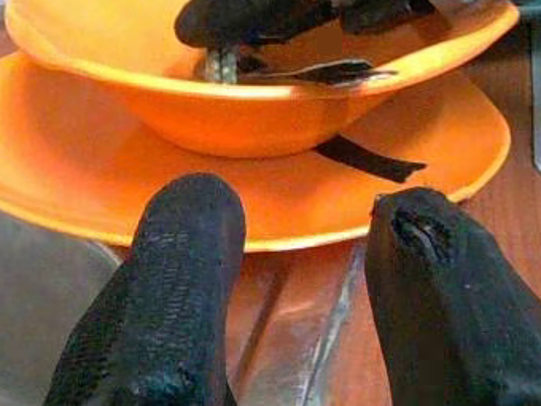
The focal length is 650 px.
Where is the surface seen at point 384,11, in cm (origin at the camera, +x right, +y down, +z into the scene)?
(4.0, -6.8, 22.8)

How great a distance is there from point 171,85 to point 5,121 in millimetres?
107

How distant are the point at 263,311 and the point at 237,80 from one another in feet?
0.36

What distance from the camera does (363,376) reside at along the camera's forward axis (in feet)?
0.62

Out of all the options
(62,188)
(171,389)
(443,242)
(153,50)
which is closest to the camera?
(171,389)

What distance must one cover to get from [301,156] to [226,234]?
17.0 cm

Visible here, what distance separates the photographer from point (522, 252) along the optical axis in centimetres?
22.8

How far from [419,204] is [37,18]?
0.643 feet

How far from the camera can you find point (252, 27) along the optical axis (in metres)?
0.24

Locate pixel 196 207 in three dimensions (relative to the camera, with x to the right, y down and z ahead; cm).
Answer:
(-1.0, 0.1, 8.5)

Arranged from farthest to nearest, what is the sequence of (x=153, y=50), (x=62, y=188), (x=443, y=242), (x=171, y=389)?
(x=153, y=50), (x=62, y=188), (x=443, y=242), (x=171, y=389)

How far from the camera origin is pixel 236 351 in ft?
0.64

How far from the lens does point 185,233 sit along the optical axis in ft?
0.26

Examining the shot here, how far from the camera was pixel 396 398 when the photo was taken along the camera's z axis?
3.51 inches

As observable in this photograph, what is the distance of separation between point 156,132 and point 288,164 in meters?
0.06

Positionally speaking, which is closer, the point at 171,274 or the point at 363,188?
the point at 171,274

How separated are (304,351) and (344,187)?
0.221 feet

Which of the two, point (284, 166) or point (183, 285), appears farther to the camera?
point (284, 166)

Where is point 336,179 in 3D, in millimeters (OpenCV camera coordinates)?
(24, -9, 241)

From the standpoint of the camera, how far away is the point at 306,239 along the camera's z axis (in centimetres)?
19.7

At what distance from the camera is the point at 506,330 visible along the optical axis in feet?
0.22

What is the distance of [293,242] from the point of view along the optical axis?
19.6cm

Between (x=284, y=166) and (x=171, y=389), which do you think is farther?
(x=284, y=166)
